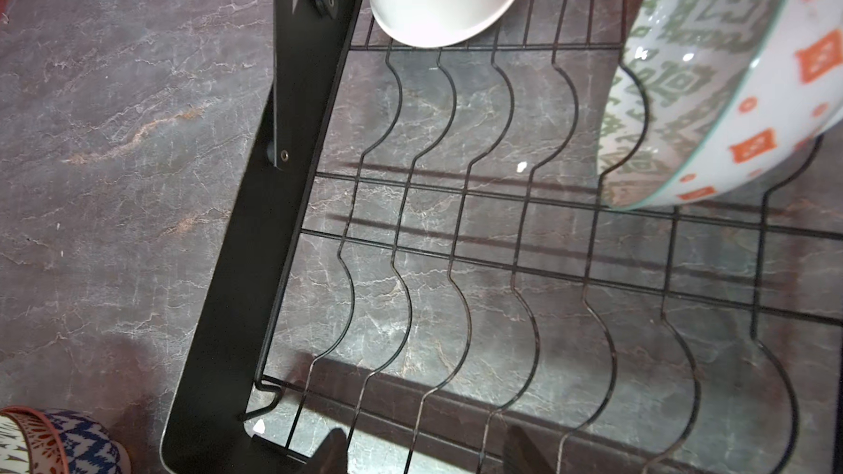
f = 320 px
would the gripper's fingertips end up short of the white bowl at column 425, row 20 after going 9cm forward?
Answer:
Yes
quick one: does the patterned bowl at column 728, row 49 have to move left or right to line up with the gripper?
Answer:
Left
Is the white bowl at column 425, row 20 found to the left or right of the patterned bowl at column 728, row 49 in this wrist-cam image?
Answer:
Left
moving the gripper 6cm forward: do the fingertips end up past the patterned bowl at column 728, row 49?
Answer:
No
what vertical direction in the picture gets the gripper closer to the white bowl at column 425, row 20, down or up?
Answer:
Up
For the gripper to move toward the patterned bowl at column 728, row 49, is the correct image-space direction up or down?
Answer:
Up
